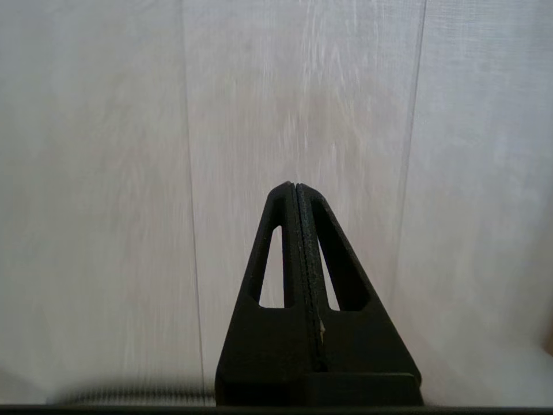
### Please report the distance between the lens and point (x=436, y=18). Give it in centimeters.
I'd say 35 cm.

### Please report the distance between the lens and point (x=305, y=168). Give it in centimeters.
I'd say 38 cm.

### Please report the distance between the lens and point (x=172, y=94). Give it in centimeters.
I'd say 35 cm.

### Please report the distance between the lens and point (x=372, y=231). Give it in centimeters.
I'd say 40 cm.

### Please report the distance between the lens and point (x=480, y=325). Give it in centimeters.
I'd say 44 cm.

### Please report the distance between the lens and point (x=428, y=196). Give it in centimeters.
I'd say 39 cm.

